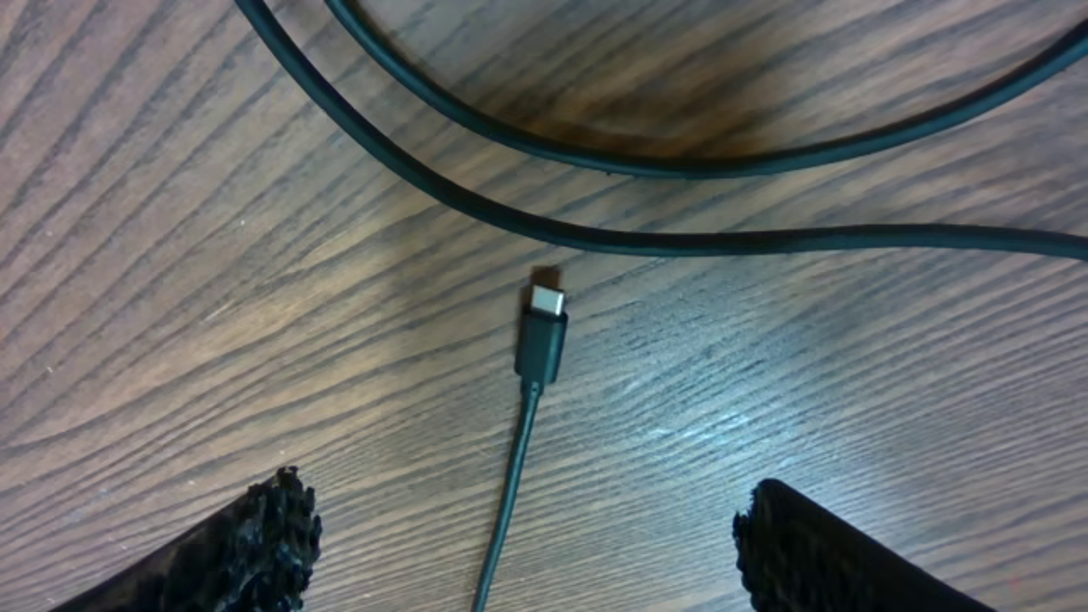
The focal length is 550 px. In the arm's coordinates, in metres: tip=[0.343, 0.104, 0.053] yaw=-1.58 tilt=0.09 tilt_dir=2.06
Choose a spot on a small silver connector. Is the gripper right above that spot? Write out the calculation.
Small silver connector: pixel (546, 300)
Going straight down, the gripper lands at: (556, 343)
Error right in the image ≈ -0.003 m
Error up in the image ≈ 0.010 m
Image right, in the arm's axes = (cos(yaw), sin(yaw)) = (cos(-1.58), sin(-1.58)) = (-0.009, -1.000)
Image up, in the arm's axes = (-sin(yaw), cos(yaw)) = (1.000, -0.009)
Move = error right × image right + error up × image up = -0.003 × (-0.009, -1.000) + 0.010 × (1.000, -0.009) = (0.010, 0.003) m
Target = tip + move = (0.343, 0.104) + (0.010, 0.003) = (0.353, 0.107) m
Length of the move = √(0.010² + 0.003²) = 0.010 m
Lined up (within 0.02 m)? 0.010 < 0.02, so yes
